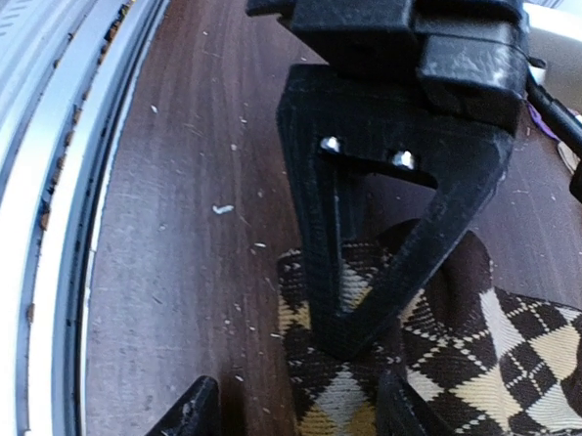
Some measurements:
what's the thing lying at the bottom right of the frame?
an argyle-patterned sock
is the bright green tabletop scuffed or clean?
it's dark brown, not green, and has pale specks on it
Does point (350,314) fall at a range of less than 0.15 metres from the camera? (yes/no)
yes
Does point (131,138) fall at a range of less than 0.3 metres from the camera? (yes/no)
yes
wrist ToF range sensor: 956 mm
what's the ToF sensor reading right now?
956 mm
Tell me how much more distant point (233,98) is than the sock seen at (485,345). Use a full sentence.
Compared with the sock seen at (485,345), point (233,98) is farther from the lens by 0.053 metres.
What's the distance to point (529,362) from the camera position? Use a full sentence.
The estimated depth of point (529,362) from the camera is 0.126 metres.
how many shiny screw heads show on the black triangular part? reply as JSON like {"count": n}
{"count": 2}
